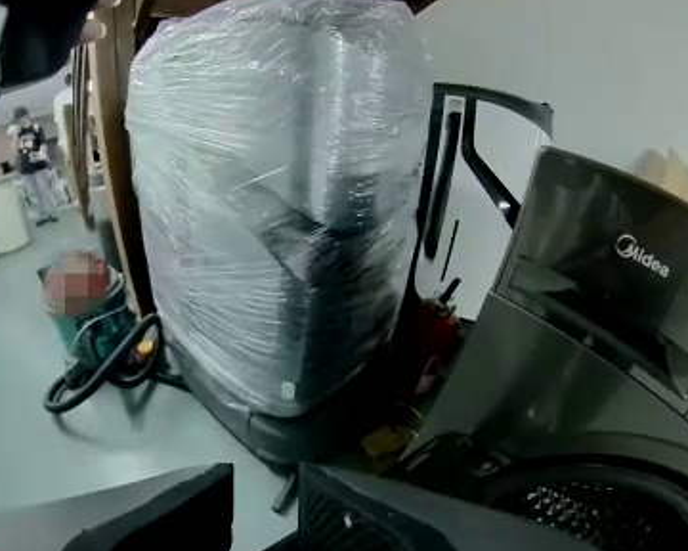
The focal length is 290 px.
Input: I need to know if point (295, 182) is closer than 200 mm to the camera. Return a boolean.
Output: false
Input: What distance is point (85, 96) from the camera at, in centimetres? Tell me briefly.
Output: Looking through the camera, point (85, 96) is about 131.2 cm away.
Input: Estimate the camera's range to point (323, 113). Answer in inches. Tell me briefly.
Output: The depth of point (323, 113) is 16.3 in.
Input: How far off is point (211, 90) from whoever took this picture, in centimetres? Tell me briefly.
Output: From the viewpoint of this photo, point (211, 90) is 42.1 cm away.
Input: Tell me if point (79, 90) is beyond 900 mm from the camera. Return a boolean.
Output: true
